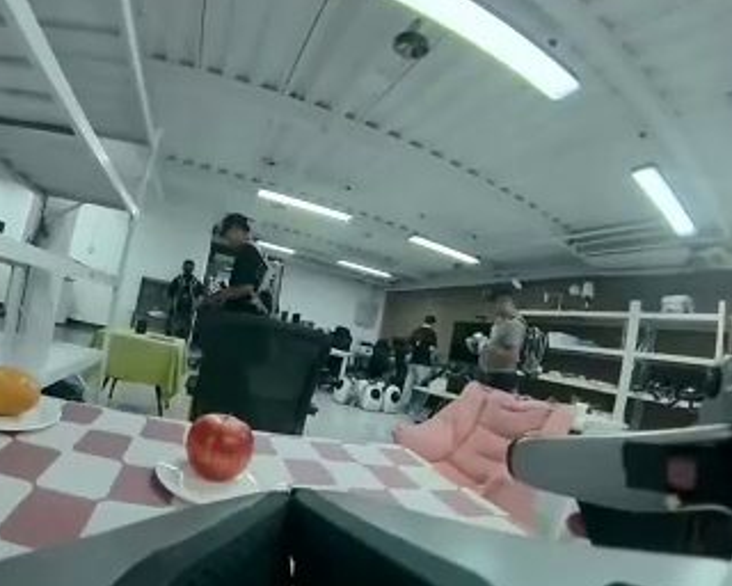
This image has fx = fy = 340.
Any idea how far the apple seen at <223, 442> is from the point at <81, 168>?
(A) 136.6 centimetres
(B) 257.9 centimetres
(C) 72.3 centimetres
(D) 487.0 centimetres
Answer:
(A)
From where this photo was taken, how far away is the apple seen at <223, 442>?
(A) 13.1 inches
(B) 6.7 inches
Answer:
(A)
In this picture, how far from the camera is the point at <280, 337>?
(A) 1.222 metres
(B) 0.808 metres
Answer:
(A)
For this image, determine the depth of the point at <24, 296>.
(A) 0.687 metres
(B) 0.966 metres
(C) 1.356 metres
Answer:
(C)
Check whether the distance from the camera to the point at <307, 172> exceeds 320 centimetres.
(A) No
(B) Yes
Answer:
(B)
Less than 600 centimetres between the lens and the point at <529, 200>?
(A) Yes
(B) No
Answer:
(A)
